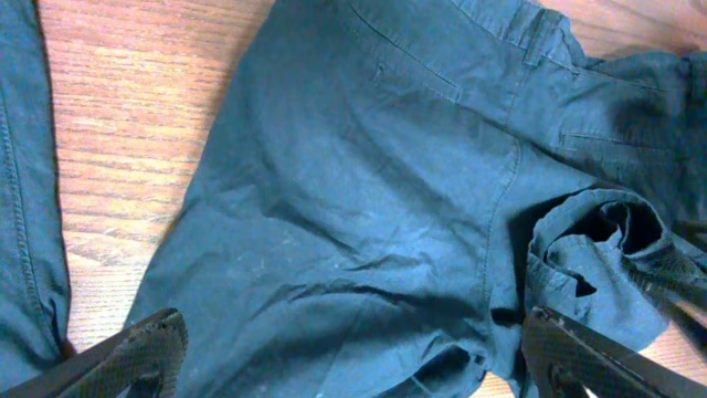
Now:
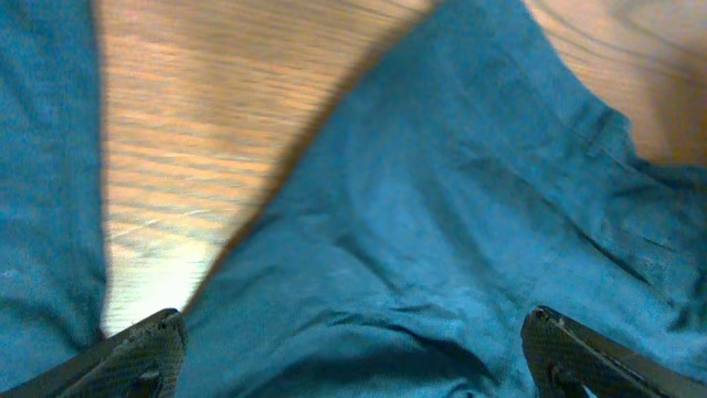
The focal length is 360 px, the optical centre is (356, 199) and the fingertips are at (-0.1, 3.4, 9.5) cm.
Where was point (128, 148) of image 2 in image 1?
[82, 156]
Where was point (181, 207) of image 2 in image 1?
[141, 213]
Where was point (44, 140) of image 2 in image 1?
out of view
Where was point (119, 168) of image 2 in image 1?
[75, 177]
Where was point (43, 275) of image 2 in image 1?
out of view
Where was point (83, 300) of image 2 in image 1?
[40, 313]
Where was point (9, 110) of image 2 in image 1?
out of view
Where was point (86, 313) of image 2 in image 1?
[45, 326]
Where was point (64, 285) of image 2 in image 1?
[18, 300]
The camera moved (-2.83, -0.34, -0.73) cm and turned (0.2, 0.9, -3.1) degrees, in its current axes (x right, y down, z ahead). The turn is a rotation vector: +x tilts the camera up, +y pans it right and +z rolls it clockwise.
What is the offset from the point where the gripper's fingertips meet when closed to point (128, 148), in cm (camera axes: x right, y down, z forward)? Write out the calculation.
In image 1: (82, 156)
Lens distortion: small
Without the rotation = (82, 156) rotated by (-0.2, -0.9, 3.1) degrees = (76, 142)
Disparity in x = 76 - 128 = -52 px
Pixels from centre = 76 - 356 = -280 px
Depth = (focal length * move right - pixels from centre * move ahead) / disparity = (360 * (-2.83) - (-280) * (-0.73)) / (-52) = (-1018.8 - 204.4) / (-52) = -1223.2 / (-52) = 23.5 cm
Right of the camera ~ -15.1 cm
Down from the camera ~ -3.4 cm
Offset = (right, down, depth) - fingertips = (-15.1, -3.4, 23.5) - (-0.1, 3.4, 9.5) = (-15.0, -6.8, 14.0) cm
If I closed now, would that point be between the fingertips? no
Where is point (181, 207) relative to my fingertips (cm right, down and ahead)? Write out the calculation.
In image 1: (141, 213)
Lens distortion: small
Without the rotation = (141, 213) rotated by (-0.2, -0.9, 3.1) degrees = (133, 202)
Disparity in x = 133 - 181 = -48 px
Pixels from centre = 133 - 356 = -223 px
Depth = (focal length * move right - pixels from centre * move ahead) / disparity = (360 * (-2.83) - (-223) * (-0.73)) / (-48) = (-1018.8 - 162.79) / (-48) = -1181.59 / (-48) = 24.6 cm
Right of the camera = (x - centre x) * depth / focal length = (181 - 356) * 24.6 / 360 = -12.0 cm
Down from the camera = (y - centre y) * depth / focal length = (207 - 199) * 24.6 / 360 = 0.5 cm
Offset = (right, down, depth) - fingertips = (-12.0, 0.5, 24.6) - (-0.1, 3.4, 9.5) = (-11.9, -2.9, 15.1) cm
If I closed now, would that point be between the fingertips? no
